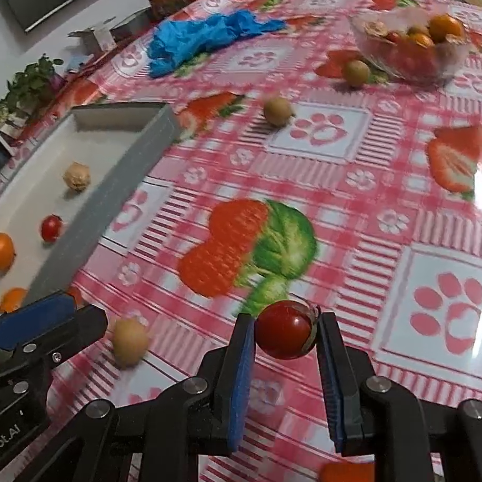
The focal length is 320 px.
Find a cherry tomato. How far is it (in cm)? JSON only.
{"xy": [284, 325], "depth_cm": 10.7}
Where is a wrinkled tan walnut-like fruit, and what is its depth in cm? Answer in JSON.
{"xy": [129, 338], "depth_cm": 16.8}
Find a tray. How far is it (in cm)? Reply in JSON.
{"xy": [121, 140], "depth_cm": 31.2}
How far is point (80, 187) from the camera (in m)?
0.272
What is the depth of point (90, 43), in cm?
139.0
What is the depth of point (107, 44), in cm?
144.3
